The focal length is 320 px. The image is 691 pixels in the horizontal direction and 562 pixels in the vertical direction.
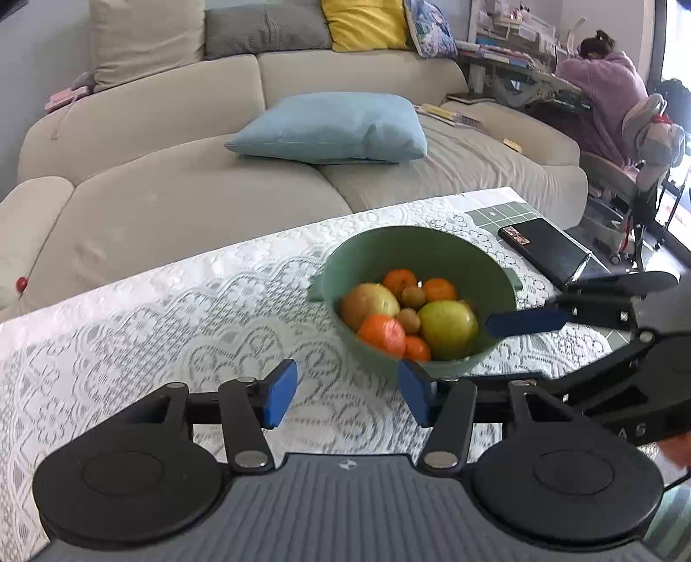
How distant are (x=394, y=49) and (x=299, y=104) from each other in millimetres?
781

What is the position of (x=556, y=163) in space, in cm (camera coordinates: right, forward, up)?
(76.3, 92.6, 45.5)

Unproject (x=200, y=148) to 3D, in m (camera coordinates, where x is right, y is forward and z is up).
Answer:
(-0.410, 0.775, 0.391)

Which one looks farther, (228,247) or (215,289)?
(228,247)

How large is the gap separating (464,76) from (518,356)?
62.32 inches

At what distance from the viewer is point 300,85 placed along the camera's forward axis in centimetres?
101.7

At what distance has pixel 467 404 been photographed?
0.09 metres

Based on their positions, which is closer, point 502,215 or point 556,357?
point 556,357

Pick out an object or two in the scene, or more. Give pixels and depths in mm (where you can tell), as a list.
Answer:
- black notebook [544, 251]: 479 mm
- green bowl [376, 255]: 384 mm
- lace cloth [173, 329]

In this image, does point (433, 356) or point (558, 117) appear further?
point (558, 117)

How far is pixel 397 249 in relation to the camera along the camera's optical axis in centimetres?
38.9

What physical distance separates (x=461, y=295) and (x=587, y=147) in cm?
140.3

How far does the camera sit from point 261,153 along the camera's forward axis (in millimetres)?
677

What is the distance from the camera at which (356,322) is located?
1.050 feet

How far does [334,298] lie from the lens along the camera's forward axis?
33.3 centimetres

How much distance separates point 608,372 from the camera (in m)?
0.09

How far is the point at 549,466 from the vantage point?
0.05 meters

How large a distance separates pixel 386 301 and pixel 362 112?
1.756 ft
